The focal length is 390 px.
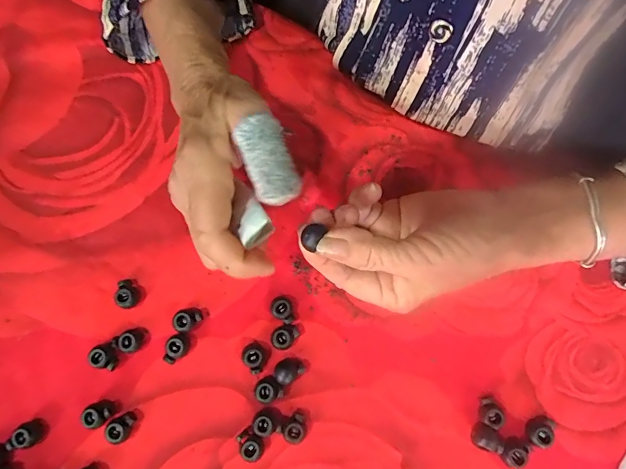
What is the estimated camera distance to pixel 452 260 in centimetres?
20.4

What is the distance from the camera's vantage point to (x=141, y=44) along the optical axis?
311 millimetres

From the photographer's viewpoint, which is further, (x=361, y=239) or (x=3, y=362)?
(x=3, y=362)

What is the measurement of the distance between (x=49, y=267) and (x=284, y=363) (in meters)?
0.179

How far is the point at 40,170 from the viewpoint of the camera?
29.0 cm

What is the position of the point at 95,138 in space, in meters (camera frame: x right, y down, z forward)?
(-0.166, -0.073, 0.298)

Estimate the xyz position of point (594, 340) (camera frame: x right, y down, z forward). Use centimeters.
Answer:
(18.7, 7.0, 25.9)

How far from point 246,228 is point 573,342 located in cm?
23.0

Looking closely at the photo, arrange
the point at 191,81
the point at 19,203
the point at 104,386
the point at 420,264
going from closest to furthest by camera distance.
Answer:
the point at 420,264
the point at 191,81
the point at 104,386
the point at 19,203

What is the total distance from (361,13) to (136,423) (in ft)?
0.987

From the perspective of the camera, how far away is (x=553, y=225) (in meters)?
0.221

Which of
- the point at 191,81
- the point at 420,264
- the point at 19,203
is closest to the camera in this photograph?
the point at 420,264

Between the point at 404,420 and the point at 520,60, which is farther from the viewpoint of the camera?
the point at 404,420

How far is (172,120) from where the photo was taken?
29.7cm

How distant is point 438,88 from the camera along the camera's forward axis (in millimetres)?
249

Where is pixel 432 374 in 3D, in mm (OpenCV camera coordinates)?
(80, 94, 261)

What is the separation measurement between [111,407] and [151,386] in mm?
27

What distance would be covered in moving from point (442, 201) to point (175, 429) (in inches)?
8.89

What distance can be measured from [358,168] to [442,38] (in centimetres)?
9.9

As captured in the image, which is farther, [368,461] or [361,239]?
[368,461]

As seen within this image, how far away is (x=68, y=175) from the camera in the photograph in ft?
0.951

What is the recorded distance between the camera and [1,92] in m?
0.301

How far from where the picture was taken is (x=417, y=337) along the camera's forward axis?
269mm
